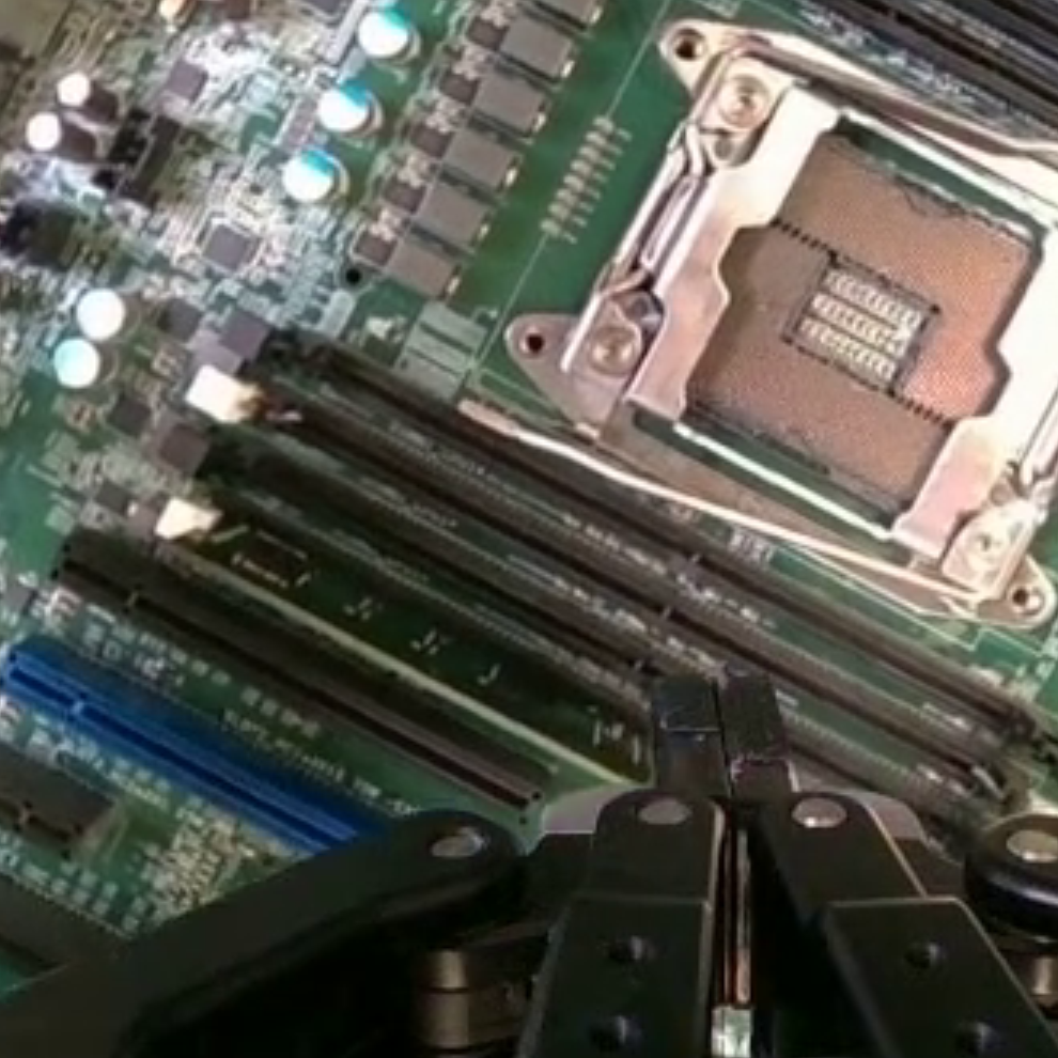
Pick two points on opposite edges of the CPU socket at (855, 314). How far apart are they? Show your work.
True span ≈ 7.5 cm
Endpoints: (756, 521), (954, 111)
Span in the image = √((954 - 756)² + (521 - 111)²) = 455 px
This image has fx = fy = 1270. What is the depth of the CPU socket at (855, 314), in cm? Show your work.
Depth = focal length × true span / span in the image = 1270 × 7.5 / 455 = 20.9 cm
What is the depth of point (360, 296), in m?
0.213
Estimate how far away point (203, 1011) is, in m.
0.081
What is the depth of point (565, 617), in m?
0.209
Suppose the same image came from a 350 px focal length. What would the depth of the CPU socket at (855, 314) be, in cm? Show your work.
Depth = focal length × true span / span in the image = 350 × 7.5 / 455 = 5.8 cm
